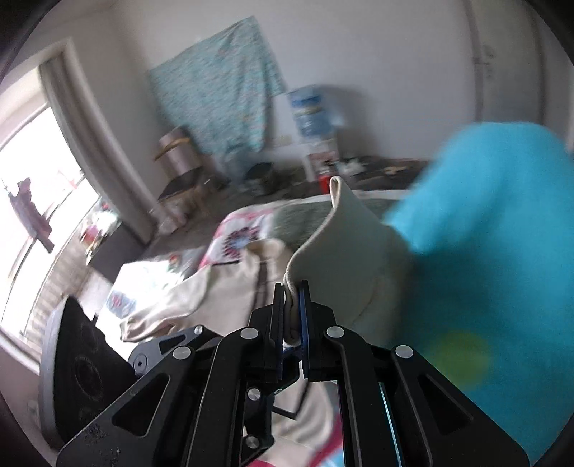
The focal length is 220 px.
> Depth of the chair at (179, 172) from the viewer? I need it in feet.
Around 6.1 ft
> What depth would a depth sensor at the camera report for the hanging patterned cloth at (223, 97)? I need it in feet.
Around 4.7 ft
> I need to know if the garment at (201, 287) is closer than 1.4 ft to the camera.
No
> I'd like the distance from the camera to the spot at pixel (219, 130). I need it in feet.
Around 5.5 ft
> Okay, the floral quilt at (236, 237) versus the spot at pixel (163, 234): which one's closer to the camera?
The floral quilt at (236, 237)
